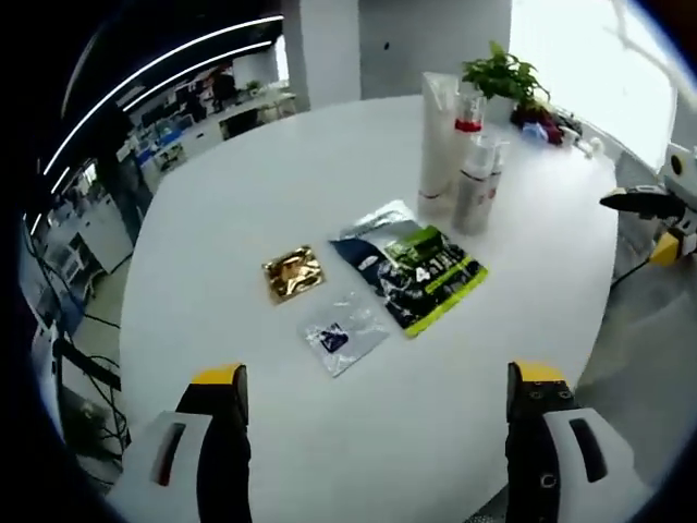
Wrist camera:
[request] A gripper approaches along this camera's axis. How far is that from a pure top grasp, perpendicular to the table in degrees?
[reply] 41
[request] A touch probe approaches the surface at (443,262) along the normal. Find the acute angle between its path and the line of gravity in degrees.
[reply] 2
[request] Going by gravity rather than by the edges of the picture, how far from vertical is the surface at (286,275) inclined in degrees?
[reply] 90
